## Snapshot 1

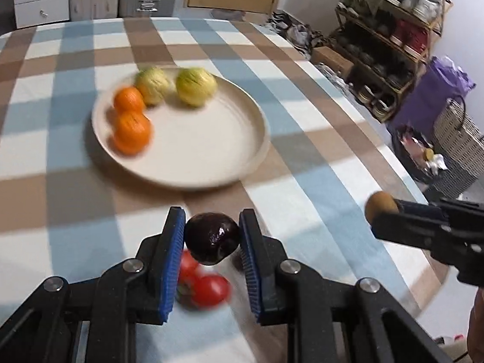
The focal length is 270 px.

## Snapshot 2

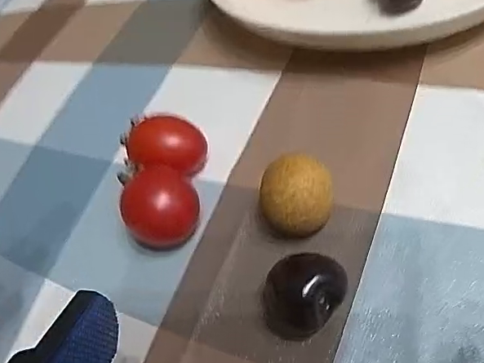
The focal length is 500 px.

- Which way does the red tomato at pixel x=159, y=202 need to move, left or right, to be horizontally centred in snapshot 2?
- Right.
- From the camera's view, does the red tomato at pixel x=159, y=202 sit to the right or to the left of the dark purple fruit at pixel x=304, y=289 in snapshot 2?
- Left.
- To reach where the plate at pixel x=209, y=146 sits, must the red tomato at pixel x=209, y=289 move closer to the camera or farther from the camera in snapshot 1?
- Farther.
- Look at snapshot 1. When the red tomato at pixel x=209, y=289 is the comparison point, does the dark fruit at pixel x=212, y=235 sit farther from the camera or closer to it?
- Closer.
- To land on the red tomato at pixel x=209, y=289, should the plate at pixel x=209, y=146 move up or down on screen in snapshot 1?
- Down.
